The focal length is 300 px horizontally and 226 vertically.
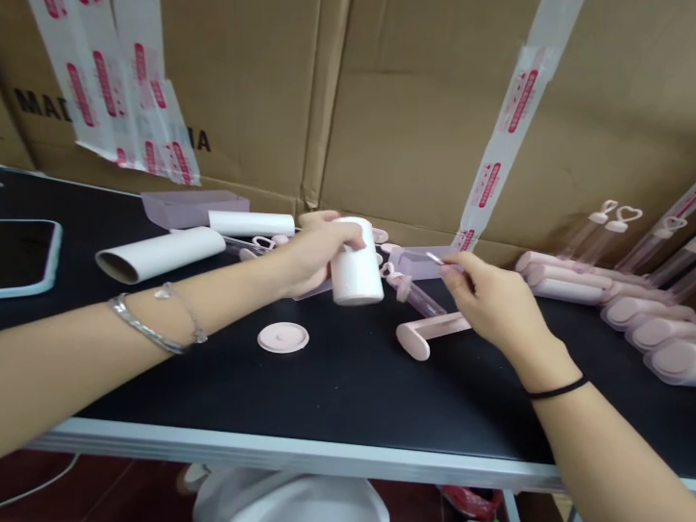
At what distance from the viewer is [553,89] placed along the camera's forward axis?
1.164 ft

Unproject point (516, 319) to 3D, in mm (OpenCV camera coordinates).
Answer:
(128, 58, 208)

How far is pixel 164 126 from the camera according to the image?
474 mm

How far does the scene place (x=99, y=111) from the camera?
47.8 cm

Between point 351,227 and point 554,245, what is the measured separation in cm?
40.2

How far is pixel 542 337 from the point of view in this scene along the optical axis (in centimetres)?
20.2

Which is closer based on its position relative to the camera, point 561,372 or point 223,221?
point 561,372

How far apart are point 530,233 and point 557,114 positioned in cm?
20.8

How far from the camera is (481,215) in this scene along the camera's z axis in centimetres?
45.6

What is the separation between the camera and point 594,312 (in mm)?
396

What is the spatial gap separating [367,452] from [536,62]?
532mm

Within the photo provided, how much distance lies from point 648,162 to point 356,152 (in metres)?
0.411

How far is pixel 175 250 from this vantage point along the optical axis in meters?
0.336

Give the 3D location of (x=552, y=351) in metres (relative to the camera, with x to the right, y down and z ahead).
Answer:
(0.151, 0.089, 0.196)

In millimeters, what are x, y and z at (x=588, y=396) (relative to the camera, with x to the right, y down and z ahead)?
(166, 124, 175)

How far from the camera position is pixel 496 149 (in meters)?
0.404

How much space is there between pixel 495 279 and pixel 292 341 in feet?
0.597

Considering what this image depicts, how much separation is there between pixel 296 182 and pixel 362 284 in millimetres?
298

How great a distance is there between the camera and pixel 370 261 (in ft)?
0.896
